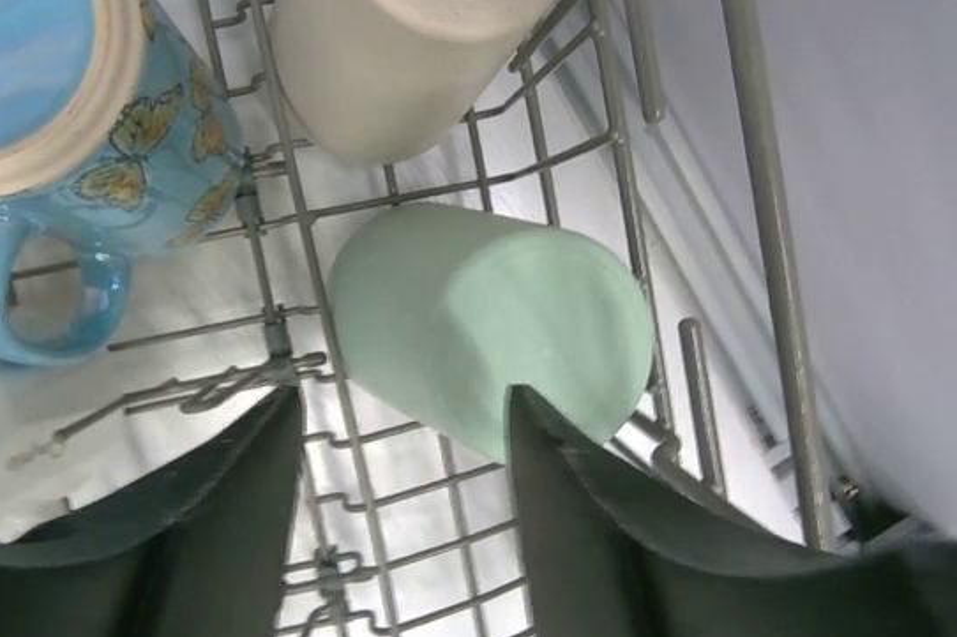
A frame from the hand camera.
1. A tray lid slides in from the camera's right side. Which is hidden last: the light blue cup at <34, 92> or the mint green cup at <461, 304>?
The light blue cup.
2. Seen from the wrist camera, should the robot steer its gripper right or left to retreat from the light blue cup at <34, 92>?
Right.
